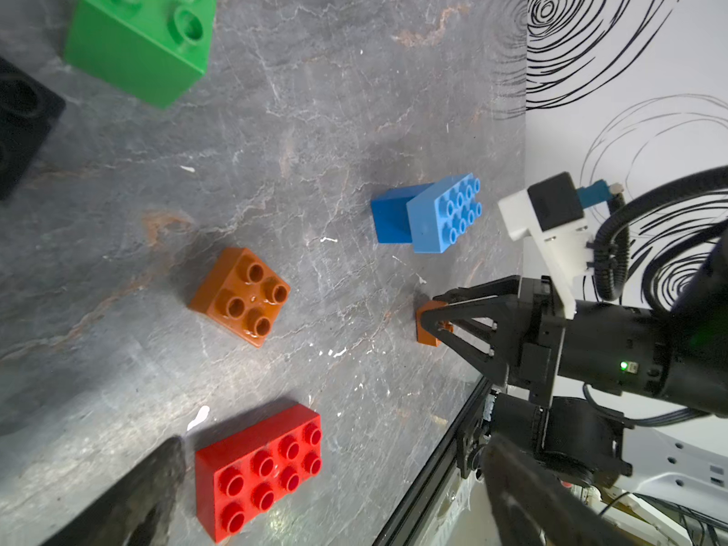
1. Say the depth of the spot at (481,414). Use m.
approximately 0.441 metres
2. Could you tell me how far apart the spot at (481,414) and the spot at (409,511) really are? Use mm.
approximately 179 millimetres
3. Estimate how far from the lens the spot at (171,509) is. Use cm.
approximately 8.1 centimetres
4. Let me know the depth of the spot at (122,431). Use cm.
approximately 10.9 centimetres
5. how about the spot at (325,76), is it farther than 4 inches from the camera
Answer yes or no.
yes
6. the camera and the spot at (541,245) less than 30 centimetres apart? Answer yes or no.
yes
